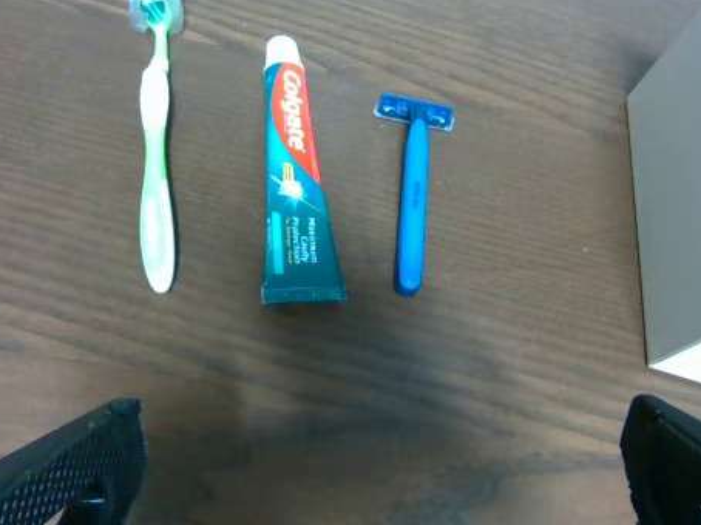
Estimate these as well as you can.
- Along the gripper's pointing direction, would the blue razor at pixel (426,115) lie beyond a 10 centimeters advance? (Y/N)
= Y.
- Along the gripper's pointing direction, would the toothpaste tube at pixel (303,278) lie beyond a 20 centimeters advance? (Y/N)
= N.
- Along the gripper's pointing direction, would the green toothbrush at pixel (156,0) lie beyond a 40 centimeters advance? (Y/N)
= N.
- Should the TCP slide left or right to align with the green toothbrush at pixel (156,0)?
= left
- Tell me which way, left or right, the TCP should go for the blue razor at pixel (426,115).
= right
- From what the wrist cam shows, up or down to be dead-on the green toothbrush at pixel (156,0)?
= up
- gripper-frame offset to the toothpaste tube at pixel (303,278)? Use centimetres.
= 2.8 to the left, 2.8 down and 10.7 forward
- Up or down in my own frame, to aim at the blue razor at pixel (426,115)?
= up
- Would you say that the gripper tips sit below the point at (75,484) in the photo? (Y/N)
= N.
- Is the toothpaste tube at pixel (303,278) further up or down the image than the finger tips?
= Up.
